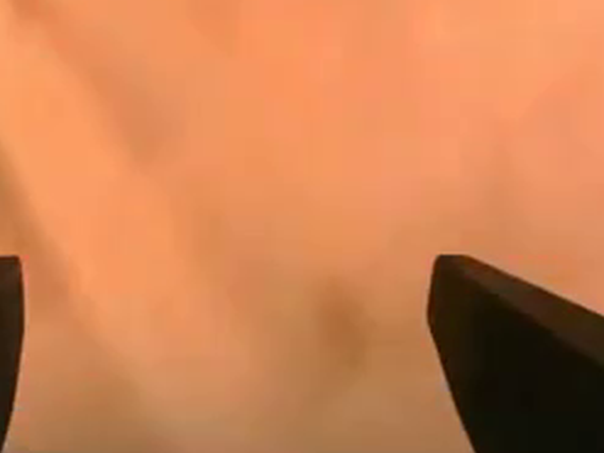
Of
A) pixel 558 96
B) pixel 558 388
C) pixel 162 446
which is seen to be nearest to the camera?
pixel 558 388

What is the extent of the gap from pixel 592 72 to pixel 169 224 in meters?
0.137

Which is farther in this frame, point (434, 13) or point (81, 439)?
point (81, 439)

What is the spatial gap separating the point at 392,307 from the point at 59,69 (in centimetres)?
14.5

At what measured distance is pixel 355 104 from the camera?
0.834 feet

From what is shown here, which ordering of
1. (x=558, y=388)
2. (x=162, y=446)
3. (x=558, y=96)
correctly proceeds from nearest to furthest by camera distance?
(x=558, y=388) → (x=558, y=96) → (x=162, y=446)

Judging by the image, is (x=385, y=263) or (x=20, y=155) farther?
(x=20, y=155)

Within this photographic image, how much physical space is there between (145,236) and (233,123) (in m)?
0.049

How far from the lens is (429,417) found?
0.246 m

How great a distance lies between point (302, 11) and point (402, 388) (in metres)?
0.122

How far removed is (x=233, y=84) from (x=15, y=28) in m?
0.094

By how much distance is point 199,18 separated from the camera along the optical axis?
0.268m

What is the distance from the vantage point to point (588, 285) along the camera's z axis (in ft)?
0.778

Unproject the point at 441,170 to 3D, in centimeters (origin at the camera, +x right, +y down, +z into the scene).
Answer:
(4.0, -1.7, 24.7)

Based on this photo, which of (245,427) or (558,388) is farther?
(245,427)

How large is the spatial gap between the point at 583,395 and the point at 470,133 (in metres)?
0.171

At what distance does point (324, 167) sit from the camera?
0.256m

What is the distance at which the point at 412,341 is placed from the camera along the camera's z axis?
0.813 feet

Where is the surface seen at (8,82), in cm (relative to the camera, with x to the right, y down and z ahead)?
(-11.2, -5.5, 28.6)

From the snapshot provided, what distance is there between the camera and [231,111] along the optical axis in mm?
264

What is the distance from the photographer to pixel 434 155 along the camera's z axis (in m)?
0.248

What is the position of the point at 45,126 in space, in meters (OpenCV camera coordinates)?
(-0.095, -0.037, 0.282)

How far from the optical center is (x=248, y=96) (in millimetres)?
263
